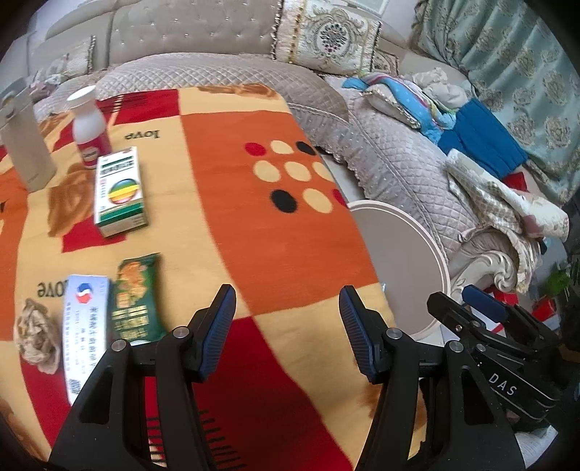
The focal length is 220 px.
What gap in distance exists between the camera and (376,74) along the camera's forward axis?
860 mm

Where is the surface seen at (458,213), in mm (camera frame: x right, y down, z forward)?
(564, -76, 575)

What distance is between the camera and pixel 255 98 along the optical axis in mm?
386

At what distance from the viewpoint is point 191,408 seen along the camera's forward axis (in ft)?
0.144

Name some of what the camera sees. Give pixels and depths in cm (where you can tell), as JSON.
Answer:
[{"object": "green foil snack wrapper", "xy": [136, 294], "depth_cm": 13.1}, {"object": "crumpled brownish paper wad", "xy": [36, 332]}, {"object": "orange-and-red patterned blanket", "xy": [225, 174], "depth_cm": 24.6}]

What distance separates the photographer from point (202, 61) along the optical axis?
0.786 metres

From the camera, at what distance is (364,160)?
961 millimetres

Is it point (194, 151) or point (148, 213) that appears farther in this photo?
point (194, 151)

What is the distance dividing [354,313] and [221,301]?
62mm

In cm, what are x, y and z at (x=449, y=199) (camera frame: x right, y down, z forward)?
(54.5, -12.4, 60.0)

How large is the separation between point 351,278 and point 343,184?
0.952 metres

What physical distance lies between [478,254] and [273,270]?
0.680 metres

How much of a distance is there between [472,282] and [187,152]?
0.811 metres

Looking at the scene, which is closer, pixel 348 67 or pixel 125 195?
pixel 125 195

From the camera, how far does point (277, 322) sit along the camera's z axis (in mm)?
169

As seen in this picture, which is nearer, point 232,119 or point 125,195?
point 125,195

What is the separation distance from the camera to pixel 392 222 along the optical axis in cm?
42.1

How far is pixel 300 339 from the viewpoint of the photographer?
16.6 cm
